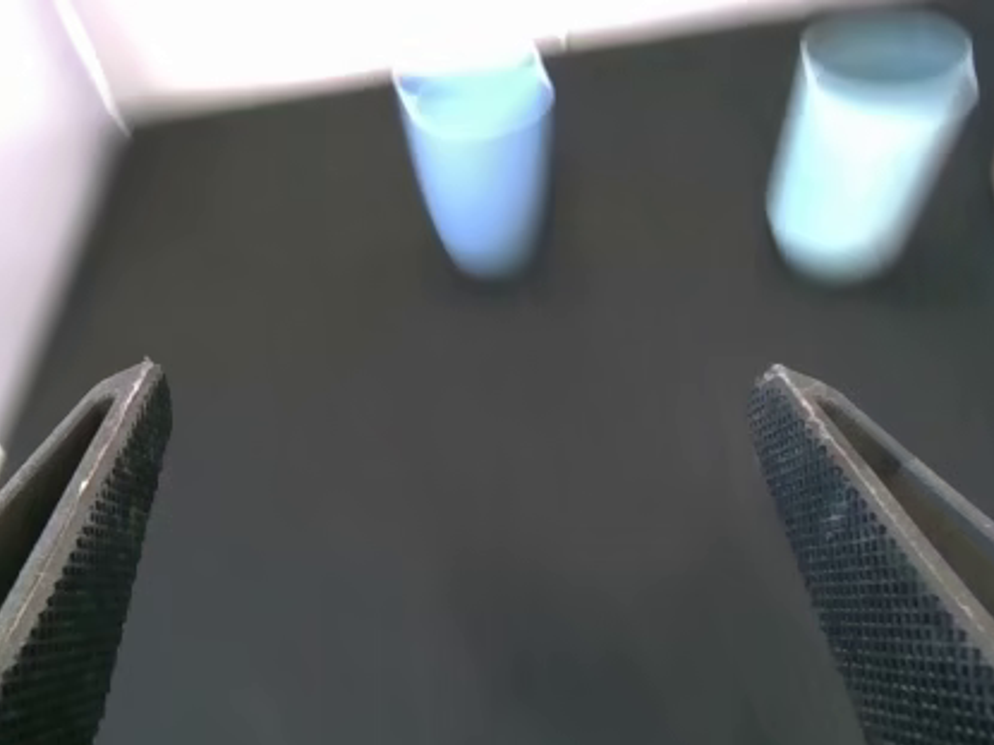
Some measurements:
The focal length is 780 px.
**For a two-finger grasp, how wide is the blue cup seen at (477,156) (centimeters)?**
Maybe 7.2 centimeters.

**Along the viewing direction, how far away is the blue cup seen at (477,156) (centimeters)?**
Estimated at 40.2 centimeters.

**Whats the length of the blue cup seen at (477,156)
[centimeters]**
Looks like 12.8 centimeters.

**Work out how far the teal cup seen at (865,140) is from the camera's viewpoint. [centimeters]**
Approximately 36.0 centimeters.

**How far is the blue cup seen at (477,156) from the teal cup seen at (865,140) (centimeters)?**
About 18.3 centimeters, straight-line.

